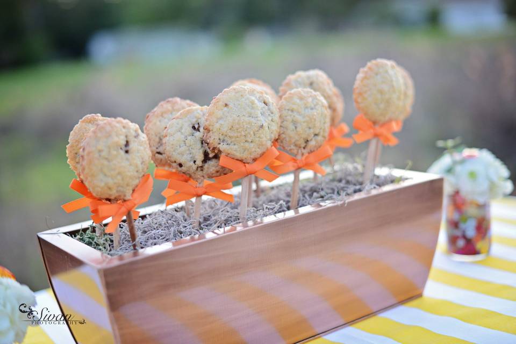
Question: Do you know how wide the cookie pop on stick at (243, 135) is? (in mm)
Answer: 71 mm.

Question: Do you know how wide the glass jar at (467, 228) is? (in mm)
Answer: 54 mm.

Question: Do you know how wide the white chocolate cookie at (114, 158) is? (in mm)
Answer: 61 mm.

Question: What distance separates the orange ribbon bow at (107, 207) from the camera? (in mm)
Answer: 713 mm.

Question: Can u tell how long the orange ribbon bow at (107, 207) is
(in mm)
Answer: 79 mm.

